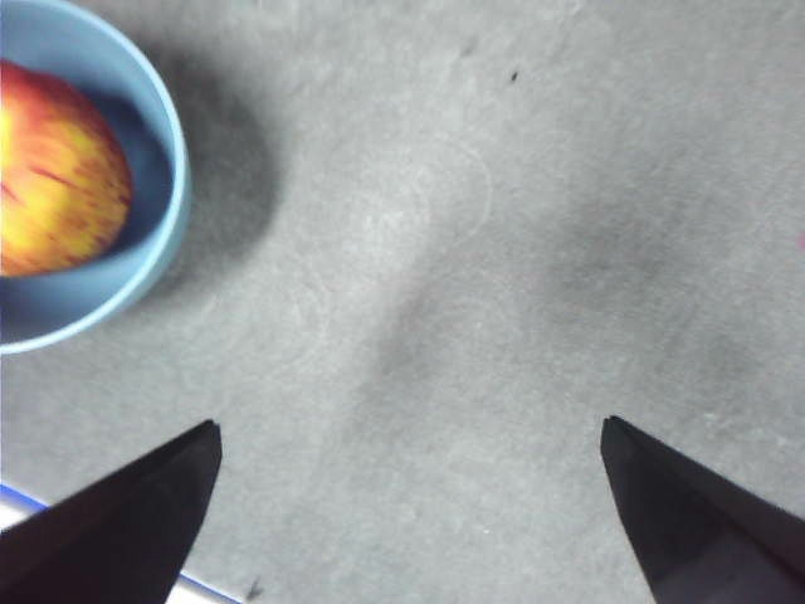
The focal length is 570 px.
**Estimate the gripper-frame move that brings the fingertips to the apple. Measure in centimeters. Positive means right and up and forward.**
(-11.3, 4.3, 8.4)

**tell me up or down in the wrist image to point at the blue strip seen at (9, 493)**
down

**Give me the fingertip distance to the bowl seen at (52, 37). Measure in centimeters.**
20.2

